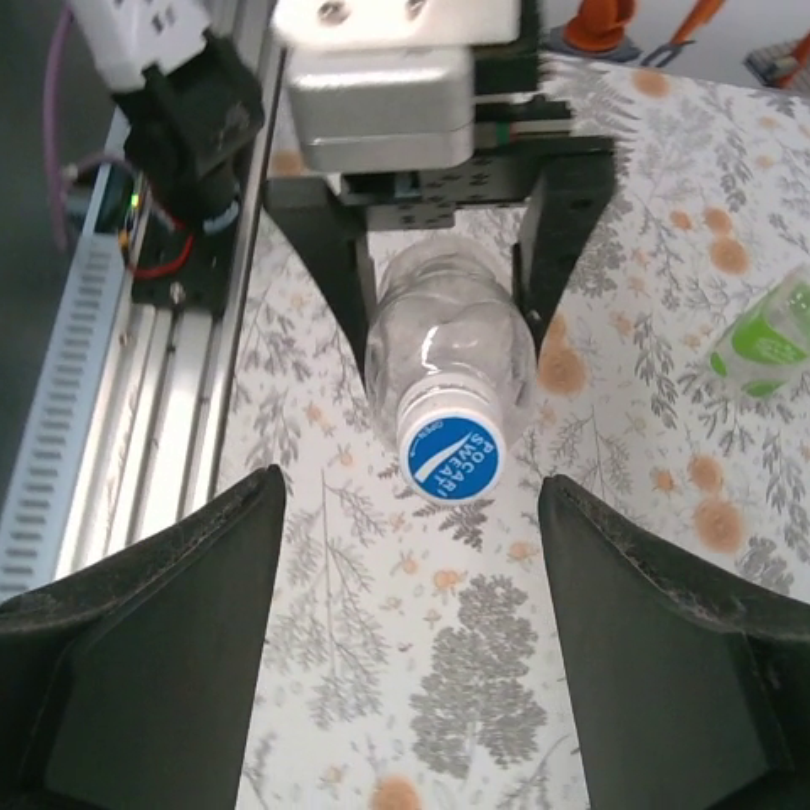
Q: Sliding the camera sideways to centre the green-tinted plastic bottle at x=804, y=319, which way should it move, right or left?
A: right
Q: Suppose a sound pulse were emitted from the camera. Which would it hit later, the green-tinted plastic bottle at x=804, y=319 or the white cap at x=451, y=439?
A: the green-tinted plastic bottle
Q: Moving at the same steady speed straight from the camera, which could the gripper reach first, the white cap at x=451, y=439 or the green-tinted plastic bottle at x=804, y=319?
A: the white cap
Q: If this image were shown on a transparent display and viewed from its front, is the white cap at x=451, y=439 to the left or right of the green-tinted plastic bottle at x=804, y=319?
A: left
